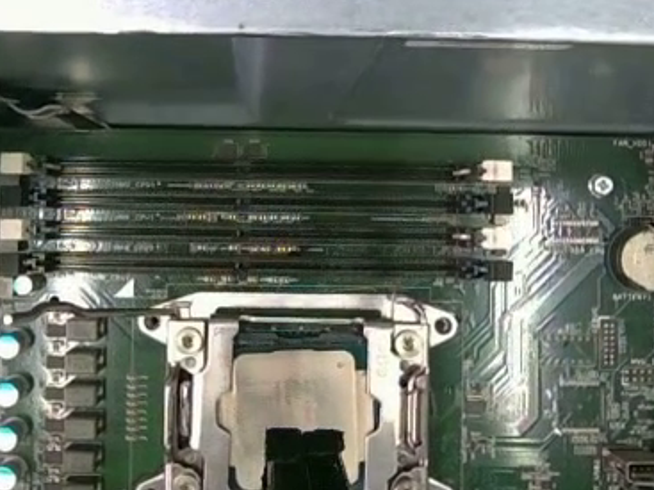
**Question:** How far does the motherboard near <564, 357> lie from the point of view of this shot in cm? Roughly is fine.
**Answer:** ~24 cm.

**Question:** What's nearer the camera in this picture, the point at <261, 104> or the point at <261, 424>?
**Answer:** The point at <261, 104>.

**Question:** Between the point at <544, 449> and the point at <487, 109>, which is nearer the lens?
**Answer:** The point at <487, 109>.

**Question:** Give me the range from the camera to the cpu cover near <414, 417>. [cm] Roughly is fine.
**Answer:** ~23 cm.

**Question:** What depth does the camera see the point at <519, 113> at in cm? Roughly is fine.
**Answer:** ~20 cm.

